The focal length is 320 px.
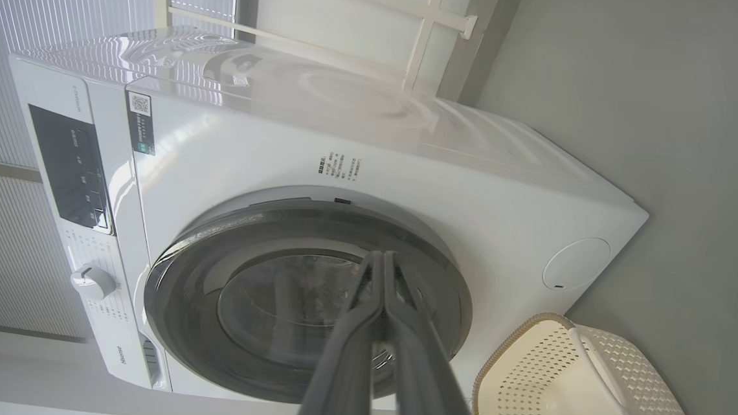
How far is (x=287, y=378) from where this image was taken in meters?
0.569

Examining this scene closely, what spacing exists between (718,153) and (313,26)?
0.985 metres

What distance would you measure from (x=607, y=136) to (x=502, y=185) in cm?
31.1

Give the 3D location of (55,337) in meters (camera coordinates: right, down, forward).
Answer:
(-1.560, 0.648, 1.505)

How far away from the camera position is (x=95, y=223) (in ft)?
1.280

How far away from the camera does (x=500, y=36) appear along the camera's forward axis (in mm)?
889

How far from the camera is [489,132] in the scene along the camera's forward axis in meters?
0.554

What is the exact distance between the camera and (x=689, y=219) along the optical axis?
385mm

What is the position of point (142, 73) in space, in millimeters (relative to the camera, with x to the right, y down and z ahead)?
(-244, -145, 335)

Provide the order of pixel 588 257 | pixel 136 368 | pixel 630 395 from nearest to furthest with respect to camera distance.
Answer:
pixel 630 395, pixel 588 257, pixel 136 368

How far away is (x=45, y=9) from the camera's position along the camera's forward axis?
2.901ft

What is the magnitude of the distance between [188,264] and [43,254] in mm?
1486

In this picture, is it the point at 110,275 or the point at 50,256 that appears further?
the point at 50,256

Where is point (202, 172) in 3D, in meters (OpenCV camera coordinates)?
(-0.187, -0.039, 0.354)

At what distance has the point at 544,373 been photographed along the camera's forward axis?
0.529 meters

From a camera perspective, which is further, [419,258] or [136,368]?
[136,368]

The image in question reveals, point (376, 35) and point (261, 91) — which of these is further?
point (376, 35)

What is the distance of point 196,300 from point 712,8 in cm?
81.6

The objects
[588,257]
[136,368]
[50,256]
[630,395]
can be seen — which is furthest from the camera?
[50,256]

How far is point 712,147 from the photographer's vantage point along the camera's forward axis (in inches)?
14.56

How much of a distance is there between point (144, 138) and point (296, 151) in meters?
0.161

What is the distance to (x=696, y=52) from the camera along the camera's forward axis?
15.99 inches

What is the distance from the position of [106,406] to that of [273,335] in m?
1.394
